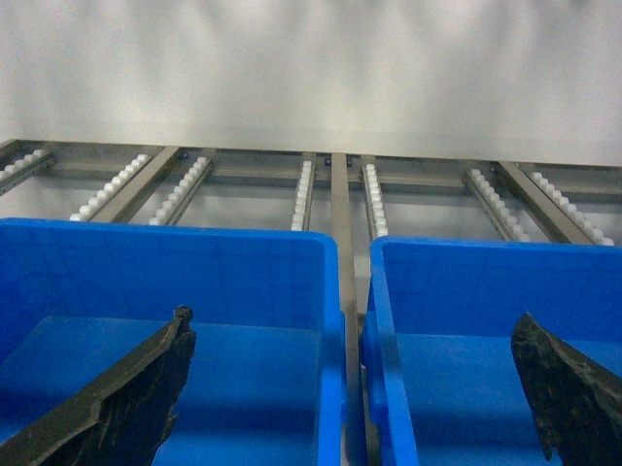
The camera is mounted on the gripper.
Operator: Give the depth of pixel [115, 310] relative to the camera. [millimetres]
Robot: 536mm
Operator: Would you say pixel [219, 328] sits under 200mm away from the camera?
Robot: no
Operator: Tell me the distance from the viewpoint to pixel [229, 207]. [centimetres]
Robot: 108.6cm
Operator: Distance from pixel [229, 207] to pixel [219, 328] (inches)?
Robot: 23.7in
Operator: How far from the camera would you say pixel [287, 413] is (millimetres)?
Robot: 447mm
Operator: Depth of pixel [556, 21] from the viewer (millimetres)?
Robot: 880mm
